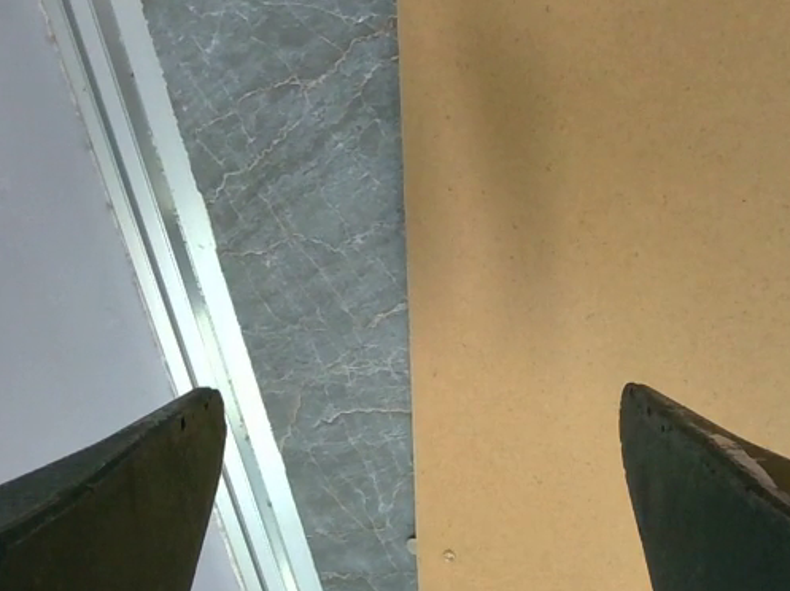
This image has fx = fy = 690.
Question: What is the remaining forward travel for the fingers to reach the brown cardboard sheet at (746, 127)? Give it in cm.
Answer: 8.6 cm

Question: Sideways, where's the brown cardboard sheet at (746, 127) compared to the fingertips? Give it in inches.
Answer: 3.7 in to the right

